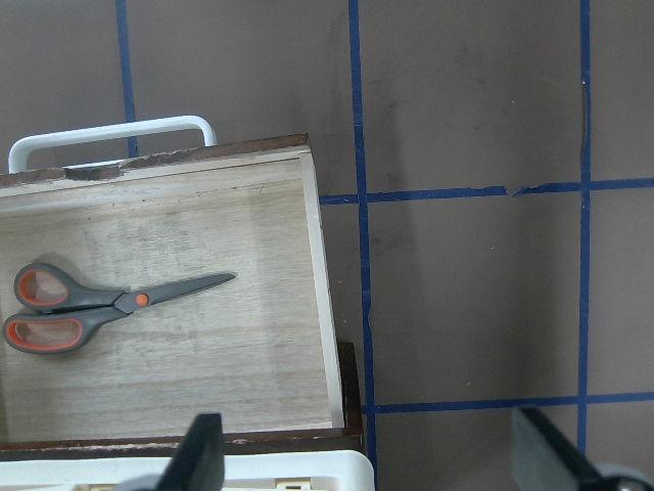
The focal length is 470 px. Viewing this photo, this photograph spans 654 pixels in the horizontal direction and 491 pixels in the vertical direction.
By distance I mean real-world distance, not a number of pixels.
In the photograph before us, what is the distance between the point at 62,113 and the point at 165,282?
9.82 inches

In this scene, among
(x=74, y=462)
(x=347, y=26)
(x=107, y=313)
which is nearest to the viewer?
(x=74, y=462)

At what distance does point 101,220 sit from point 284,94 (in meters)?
0.222

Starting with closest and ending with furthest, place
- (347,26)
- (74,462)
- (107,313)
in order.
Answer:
(74,462) < (107,313) < (347,26)

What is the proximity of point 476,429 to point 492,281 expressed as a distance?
17.1cm

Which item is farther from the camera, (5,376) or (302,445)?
(5,376)

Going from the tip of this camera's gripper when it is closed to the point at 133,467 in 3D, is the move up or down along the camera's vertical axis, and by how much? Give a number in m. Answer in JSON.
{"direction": "down", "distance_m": 0.091}

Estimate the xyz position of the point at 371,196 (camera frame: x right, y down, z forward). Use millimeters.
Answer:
(41, -49, 510)

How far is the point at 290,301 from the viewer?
1.319 feet

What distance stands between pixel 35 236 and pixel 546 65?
1.703 ft

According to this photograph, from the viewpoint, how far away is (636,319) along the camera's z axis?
1.706 ft

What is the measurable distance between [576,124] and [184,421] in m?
0.484

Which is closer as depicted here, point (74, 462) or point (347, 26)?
point (74, 462)

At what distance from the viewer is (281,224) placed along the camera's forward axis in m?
0.404

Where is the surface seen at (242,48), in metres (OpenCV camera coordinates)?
(-0.095, -0.203, 0.496)

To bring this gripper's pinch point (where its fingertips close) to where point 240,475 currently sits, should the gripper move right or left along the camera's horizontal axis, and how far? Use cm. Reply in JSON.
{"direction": "left", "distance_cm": 7.1}

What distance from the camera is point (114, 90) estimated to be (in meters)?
0.503

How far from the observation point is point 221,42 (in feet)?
1.625

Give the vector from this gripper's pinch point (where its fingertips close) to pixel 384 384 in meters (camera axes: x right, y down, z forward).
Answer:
(0.048, 0.100, 0.374)

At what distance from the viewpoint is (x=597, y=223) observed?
1.671ft

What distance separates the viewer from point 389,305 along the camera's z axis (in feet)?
1.717

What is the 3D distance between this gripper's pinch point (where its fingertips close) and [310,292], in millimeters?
246

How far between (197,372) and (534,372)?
366 mm

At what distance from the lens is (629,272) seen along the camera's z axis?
514 mm

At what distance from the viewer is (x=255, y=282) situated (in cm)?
40.3

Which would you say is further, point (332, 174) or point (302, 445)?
point (332, 174)

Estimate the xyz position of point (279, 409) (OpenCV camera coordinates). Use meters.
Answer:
(-0.046, 0.142, 0.401)
